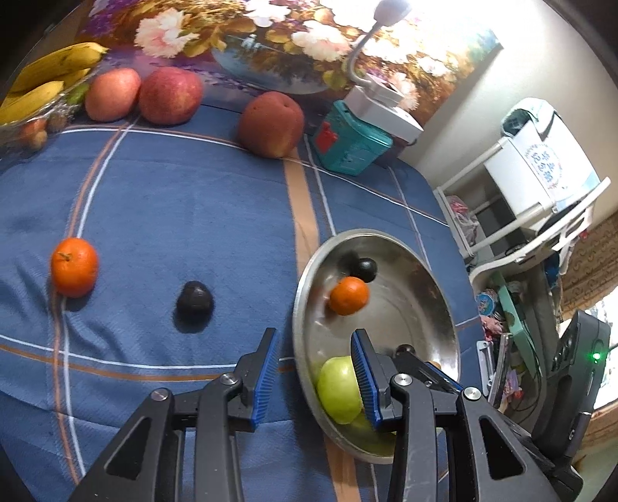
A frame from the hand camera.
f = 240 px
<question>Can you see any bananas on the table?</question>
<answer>Yes, there are yellow bananas at the far left of the table.</answer>
<question>What's the range from the camera to the teal box @ <350, 145>? Answer in cm. A rough figure will do.</question>
<answer>27</answer>
<question>Estimate depth: the dark plum @ <194, 302>. Answer in cm. A rough figure will do.</question>
<answer>14</answer>
<question>Straight-line distance, the spot at pixel <327, 293> to the teal box @ <350, 145>? Answer in cm. A rough figure will do.</question>
<answer>19</answer>
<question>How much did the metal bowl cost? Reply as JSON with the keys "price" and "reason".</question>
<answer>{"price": null, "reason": "I can't tell what the bowl cost from the photo."}</answer>
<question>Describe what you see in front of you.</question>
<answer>I see a table covered with a blue cloth with white and orange-brown lines, with fruit and a teal container on it. A round metal bowl holds a green fruit, an orange fruit and some dark ones, while more fruit sits on the cloth and along the back. Black gripper fingers reach in from the bottom, and a floral picture and a white cart are in the background.</answer>
